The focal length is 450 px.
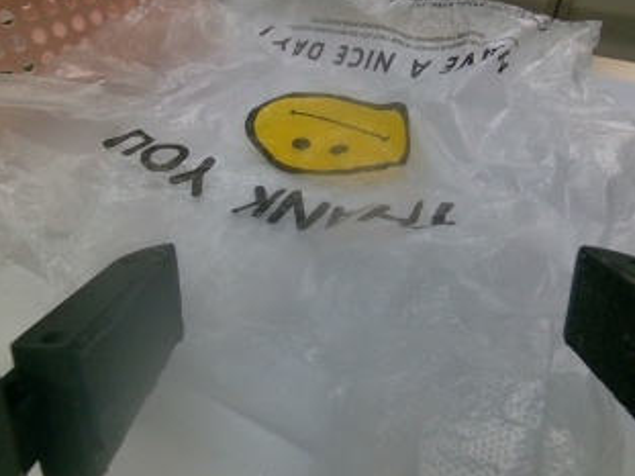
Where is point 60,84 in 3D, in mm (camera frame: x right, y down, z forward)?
(-183, -109, 320)

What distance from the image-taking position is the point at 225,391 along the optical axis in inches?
6.58

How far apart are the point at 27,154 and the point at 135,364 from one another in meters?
0.270

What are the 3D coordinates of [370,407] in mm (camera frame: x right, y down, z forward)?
(19, 61, 159)

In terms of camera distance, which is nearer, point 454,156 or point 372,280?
point 372,280

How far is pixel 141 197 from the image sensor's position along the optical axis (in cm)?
25.3

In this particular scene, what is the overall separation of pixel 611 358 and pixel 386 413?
0.091m

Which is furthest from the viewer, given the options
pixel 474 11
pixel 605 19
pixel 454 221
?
pixel 605 19

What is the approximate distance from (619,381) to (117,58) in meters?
0.386

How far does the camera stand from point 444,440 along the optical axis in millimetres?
149

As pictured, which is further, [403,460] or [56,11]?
[56,11]

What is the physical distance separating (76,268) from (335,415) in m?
0.144

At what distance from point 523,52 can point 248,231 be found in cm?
20.7

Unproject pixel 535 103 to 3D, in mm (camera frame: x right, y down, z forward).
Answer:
(137, -85, 272)

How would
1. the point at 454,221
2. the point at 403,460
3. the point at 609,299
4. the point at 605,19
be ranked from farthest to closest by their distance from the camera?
the point at 605,19
the point at 454,221
the point at 403,460
the point at 609,299

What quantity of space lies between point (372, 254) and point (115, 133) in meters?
0.200

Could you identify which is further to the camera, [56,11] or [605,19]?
[605,19]

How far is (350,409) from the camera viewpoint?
15.9 centimetres

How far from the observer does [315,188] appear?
246mm

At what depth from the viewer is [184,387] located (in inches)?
6.68

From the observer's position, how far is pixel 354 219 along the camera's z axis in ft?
0.743

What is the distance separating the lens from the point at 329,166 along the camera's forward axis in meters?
0.259

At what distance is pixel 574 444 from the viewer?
0.145 metres
